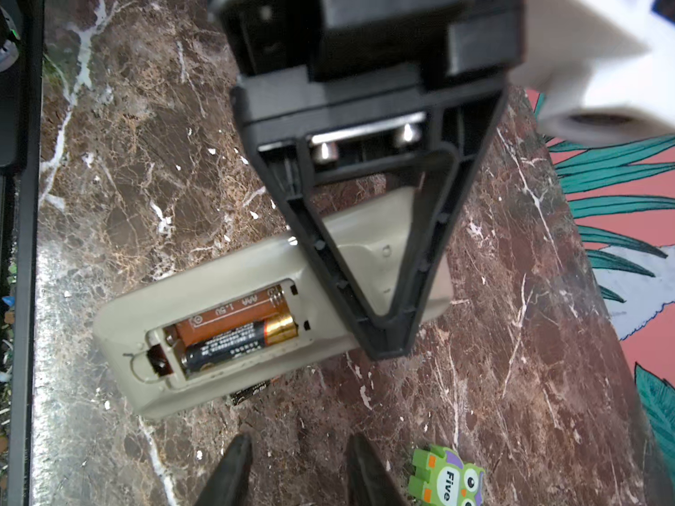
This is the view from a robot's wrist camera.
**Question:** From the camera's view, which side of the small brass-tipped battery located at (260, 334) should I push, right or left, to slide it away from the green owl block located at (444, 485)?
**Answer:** right

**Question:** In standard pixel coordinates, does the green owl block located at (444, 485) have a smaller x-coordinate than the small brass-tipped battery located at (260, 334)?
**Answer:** no

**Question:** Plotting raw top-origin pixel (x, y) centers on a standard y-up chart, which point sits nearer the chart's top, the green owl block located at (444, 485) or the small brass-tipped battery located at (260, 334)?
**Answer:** the green owl block

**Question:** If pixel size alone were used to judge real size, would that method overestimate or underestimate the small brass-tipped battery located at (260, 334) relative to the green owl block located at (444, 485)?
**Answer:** overestimate

